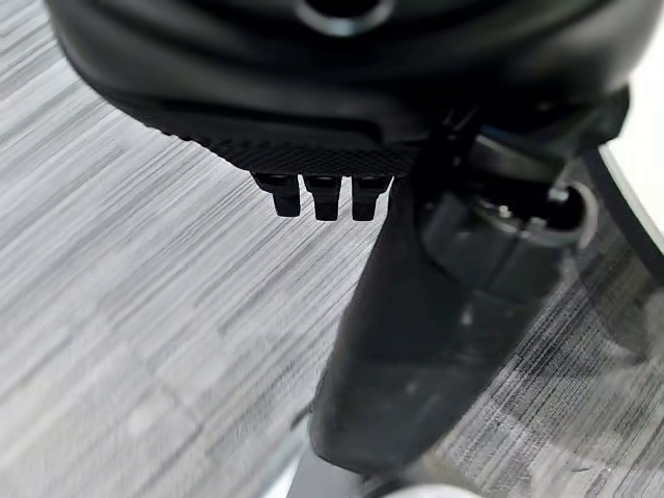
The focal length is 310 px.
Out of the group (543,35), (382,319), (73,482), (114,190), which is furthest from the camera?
(114,190)

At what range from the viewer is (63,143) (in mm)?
663

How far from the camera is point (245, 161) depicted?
6.6 cm

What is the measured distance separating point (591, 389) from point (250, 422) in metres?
0.611

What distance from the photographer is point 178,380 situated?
0.548m

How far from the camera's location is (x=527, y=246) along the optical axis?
0.048 m

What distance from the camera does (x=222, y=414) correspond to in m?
0.537

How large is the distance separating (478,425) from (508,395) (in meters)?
0.077

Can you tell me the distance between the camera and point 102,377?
54.6 centimetres

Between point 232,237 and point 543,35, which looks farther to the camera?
point 232,237

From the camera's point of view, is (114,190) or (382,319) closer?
(382,319)

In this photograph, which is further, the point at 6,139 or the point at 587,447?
the point at 6,139

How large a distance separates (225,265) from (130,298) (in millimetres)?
180

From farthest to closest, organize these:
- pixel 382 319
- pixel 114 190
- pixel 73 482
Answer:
pixel 114 190 > pixel 73 482 > pixel 382 319

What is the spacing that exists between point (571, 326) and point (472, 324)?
0.678 meters

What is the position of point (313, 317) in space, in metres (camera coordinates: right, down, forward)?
(-0.064, 0.106, 0.582)

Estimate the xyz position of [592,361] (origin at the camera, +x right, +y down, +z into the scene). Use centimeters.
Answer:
(45.3, 18.7, 58.4)

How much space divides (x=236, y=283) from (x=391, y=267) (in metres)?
0.575

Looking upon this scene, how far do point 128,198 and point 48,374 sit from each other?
0.345m

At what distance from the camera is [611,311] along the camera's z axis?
1.995 ft

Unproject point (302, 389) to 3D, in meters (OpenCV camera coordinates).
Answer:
(-0.080, 0.226, 0.551)

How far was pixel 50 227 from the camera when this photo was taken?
0.614 metres

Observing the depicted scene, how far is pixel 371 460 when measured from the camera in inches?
3.90
